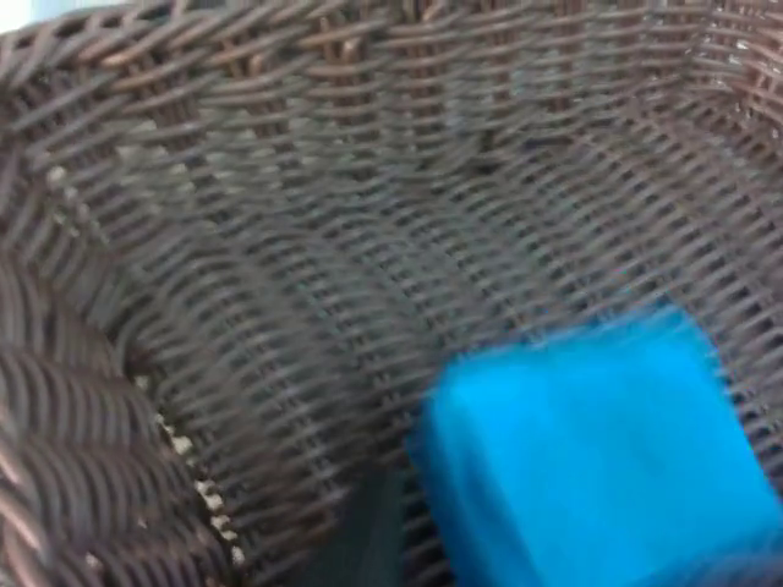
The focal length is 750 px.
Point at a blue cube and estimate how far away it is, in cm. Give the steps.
Pixel: (600, 459)
Opposite edges: (430, 505), (742, 429)
Size in pixels = sqrt((742 - 430)**2 + (505 - 429)**2) = 321 px
Physical size ~ 5.8 cm
Depth = focal length * physical size / size in pixels = 750 * 5.8 / 321 = 13.6 cm
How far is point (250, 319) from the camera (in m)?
0.19
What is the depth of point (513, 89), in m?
0.22
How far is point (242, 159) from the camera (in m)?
0.19
